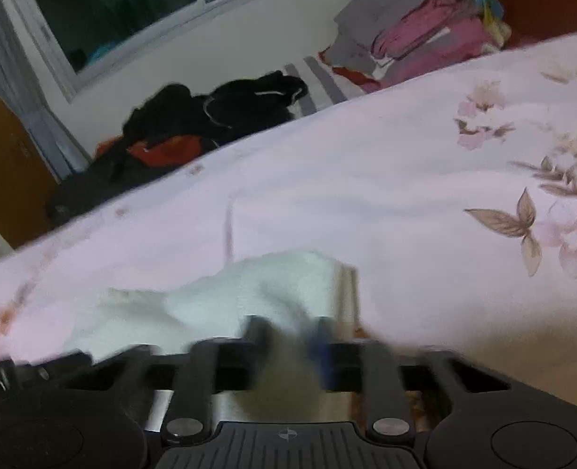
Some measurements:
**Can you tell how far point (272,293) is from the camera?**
155 millimetres

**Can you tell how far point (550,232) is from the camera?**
169 millimetres

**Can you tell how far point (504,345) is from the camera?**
143 millimetres

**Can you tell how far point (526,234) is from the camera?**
177 millimetres

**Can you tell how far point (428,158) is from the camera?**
255 millimetres

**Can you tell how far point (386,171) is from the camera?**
262 millimetres

